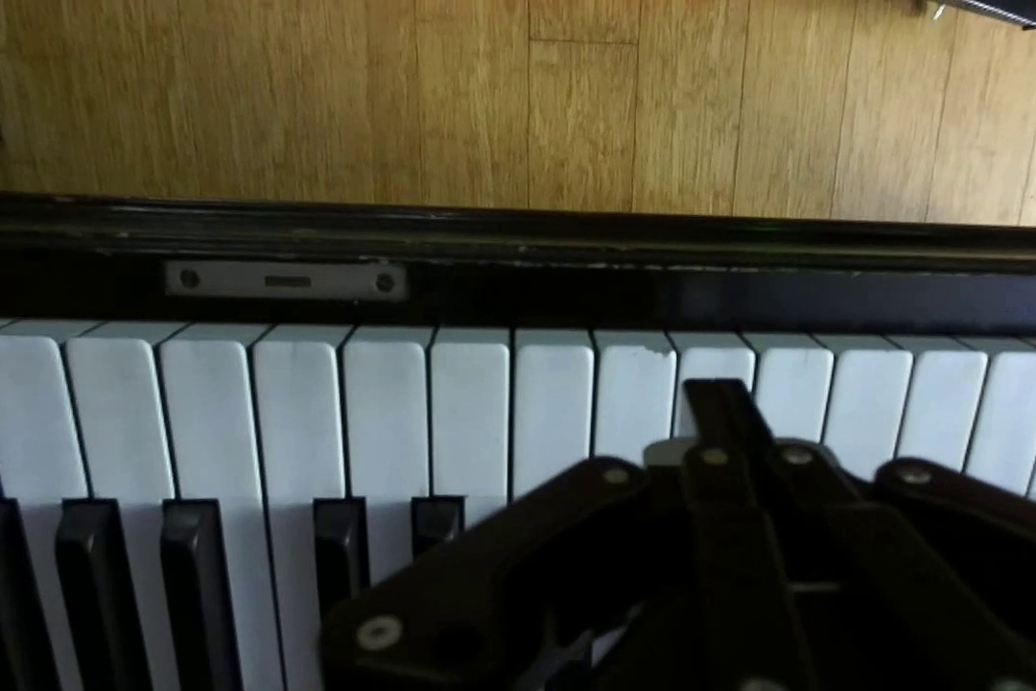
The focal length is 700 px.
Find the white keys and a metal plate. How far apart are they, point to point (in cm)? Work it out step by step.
White keys: pixel (552, 413), depth ≈ 20.4 cm
Metal plate: pixel (287, 280), depth ≈ 20.5 cm
Difference across the image ≈ 8.6 cm
Depth difference = 20.5 - 20.4 = 0.1 cm
Straight-line distance = sqrt(difference across the image^2 + depth difference^2) = sqrt(8.6^2 + 0.1^2) = 8.6 cm
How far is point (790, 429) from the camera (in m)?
0.212
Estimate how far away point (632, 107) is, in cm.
88.7
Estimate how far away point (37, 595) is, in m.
0.206
